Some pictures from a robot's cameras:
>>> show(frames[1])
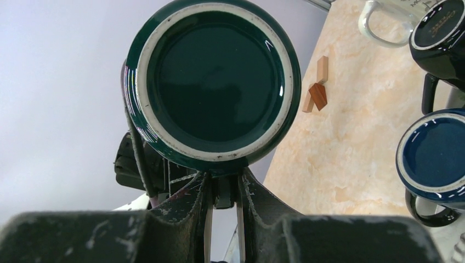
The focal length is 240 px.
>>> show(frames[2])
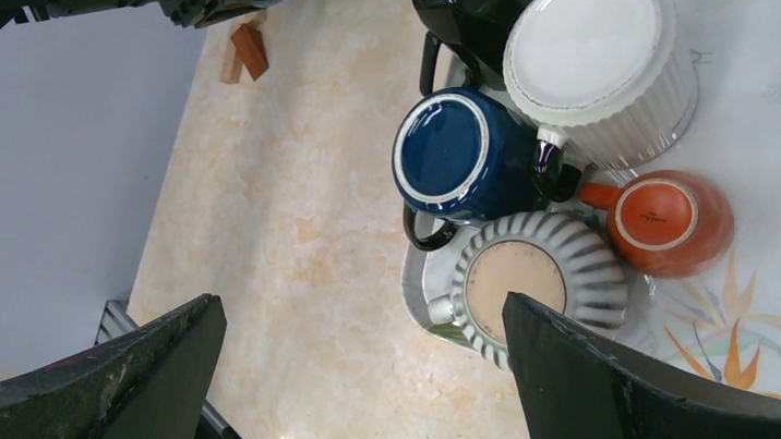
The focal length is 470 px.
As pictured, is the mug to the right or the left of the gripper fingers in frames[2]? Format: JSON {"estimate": "right"}
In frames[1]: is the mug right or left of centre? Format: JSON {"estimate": "right"}
